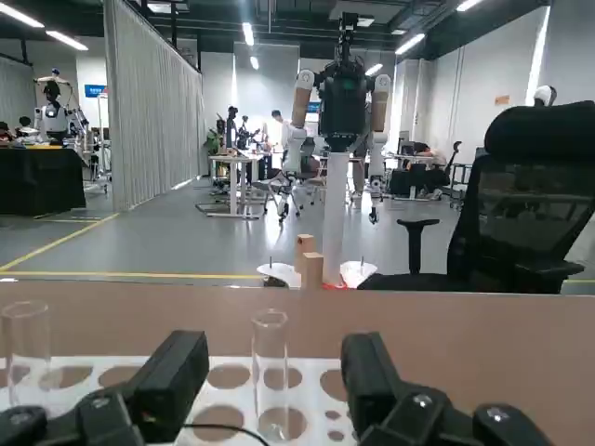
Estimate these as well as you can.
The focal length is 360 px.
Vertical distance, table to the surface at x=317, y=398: 0.098 metres.
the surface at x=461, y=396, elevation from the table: 0.000 metres.
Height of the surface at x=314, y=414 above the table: 0.098 metres.
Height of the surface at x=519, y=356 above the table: 0.000 metres.
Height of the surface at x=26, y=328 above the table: 0.138 metres.
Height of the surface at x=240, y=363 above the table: 0.097 metres.
